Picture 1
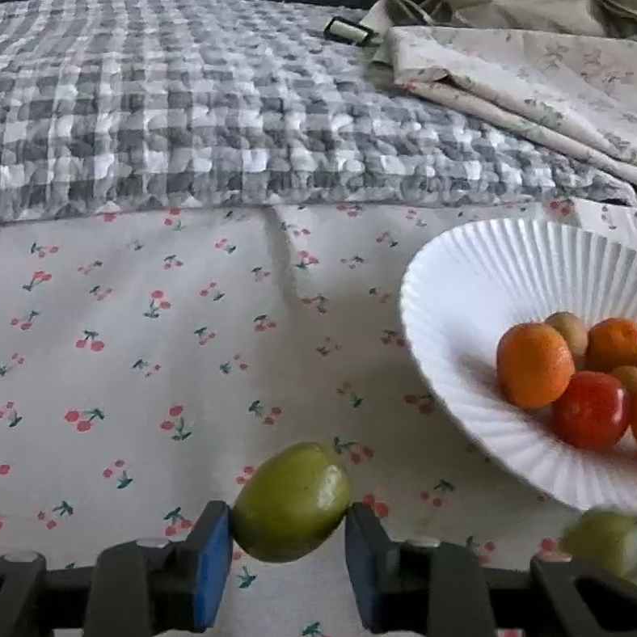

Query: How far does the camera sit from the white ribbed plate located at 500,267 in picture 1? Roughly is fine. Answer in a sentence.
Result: Its depth is about 307 mm.
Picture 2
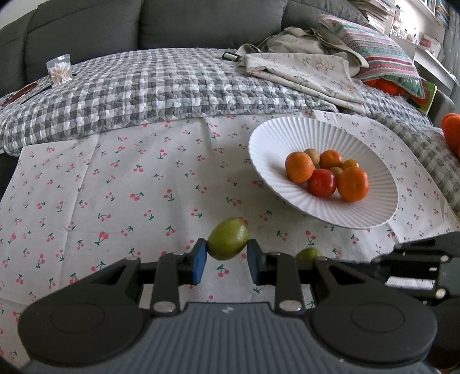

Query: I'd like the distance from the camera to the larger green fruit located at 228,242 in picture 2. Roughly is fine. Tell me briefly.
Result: Around 140 mm.
